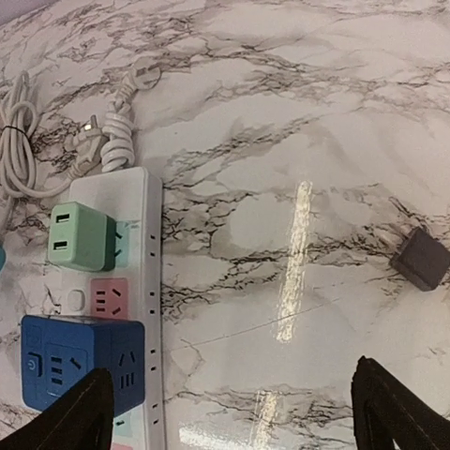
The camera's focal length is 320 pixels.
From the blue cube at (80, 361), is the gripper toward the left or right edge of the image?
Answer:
right
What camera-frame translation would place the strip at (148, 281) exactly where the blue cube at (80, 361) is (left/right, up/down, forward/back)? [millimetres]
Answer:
22 mm left; 32 mm down; 74 mm back
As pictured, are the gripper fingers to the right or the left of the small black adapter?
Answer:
left
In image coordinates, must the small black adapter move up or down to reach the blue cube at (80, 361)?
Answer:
down
